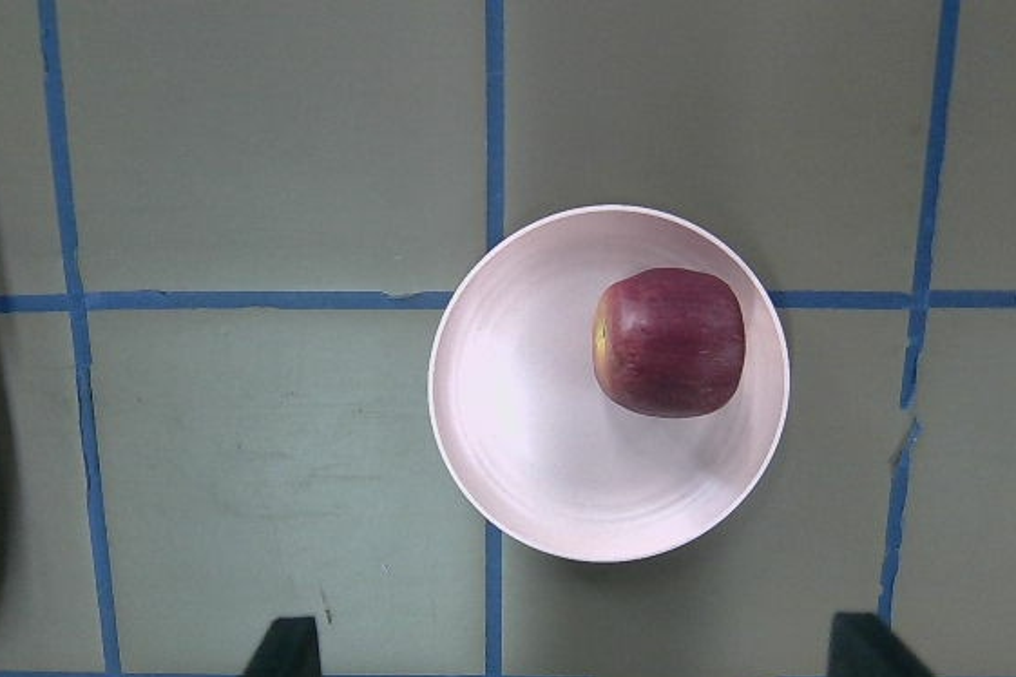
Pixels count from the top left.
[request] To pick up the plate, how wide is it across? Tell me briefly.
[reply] Around 19.6 cm, I'd say.
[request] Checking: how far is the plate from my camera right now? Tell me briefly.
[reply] I'd say 49.2 cm.
